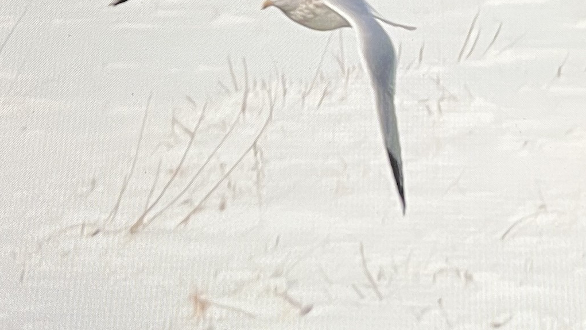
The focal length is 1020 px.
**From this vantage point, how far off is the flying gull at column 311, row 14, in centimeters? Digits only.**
271.6

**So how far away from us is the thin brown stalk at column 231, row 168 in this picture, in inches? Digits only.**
105.6

